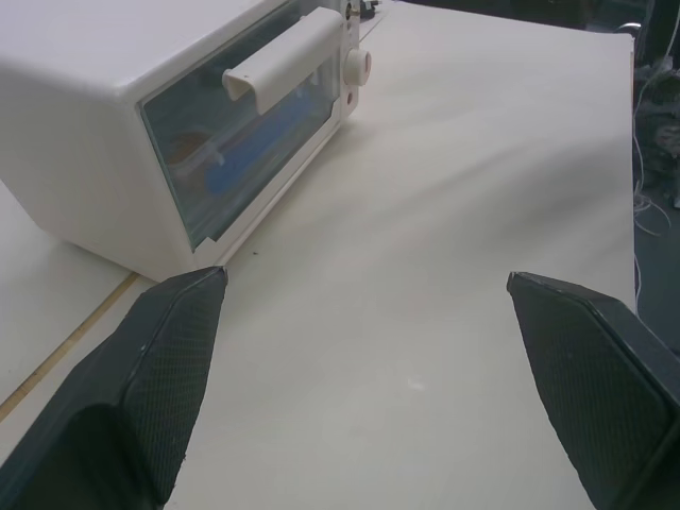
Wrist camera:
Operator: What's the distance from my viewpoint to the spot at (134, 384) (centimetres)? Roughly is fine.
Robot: Roughly 6 cm
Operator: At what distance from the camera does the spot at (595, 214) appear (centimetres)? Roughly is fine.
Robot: Roughly 40 cm
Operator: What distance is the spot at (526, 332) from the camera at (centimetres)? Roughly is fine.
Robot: Roughly 9 cm
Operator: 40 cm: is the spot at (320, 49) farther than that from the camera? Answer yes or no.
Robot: No
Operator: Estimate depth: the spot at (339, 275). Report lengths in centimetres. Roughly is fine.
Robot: Roughly 36 cm
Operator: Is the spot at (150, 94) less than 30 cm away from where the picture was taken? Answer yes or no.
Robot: Yes
